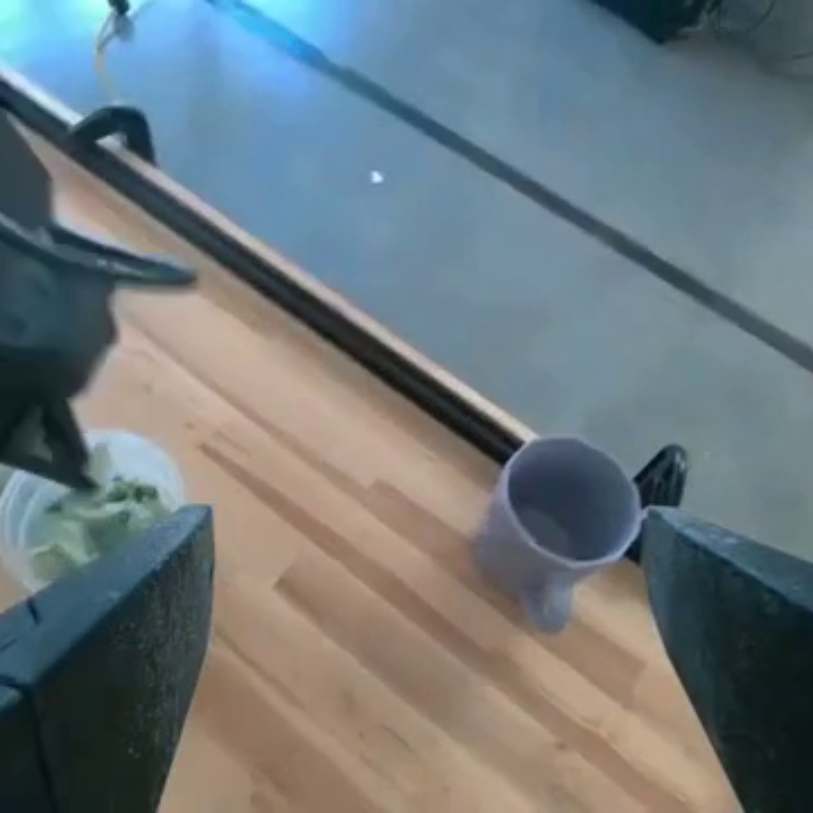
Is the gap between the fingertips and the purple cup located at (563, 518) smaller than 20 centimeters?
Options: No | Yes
No
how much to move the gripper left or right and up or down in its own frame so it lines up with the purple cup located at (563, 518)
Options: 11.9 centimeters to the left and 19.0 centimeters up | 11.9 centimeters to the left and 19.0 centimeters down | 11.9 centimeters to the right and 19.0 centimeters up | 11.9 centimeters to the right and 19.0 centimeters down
11.9 centimeters to the right and 19.0 centimeters down
